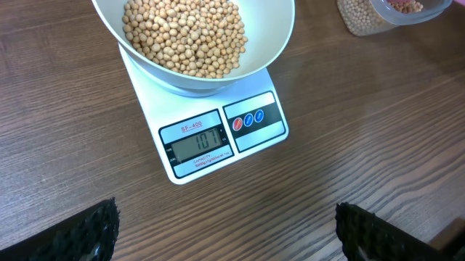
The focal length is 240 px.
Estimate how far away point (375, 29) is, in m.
0.342
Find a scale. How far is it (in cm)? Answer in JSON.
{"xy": [213, 125], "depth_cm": 25.7}
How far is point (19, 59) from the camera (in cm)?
22.8
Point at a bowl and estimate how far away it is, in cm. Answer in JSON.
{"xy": [267, 14], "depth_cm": 24.2}
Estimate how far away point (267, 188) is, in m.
0.284
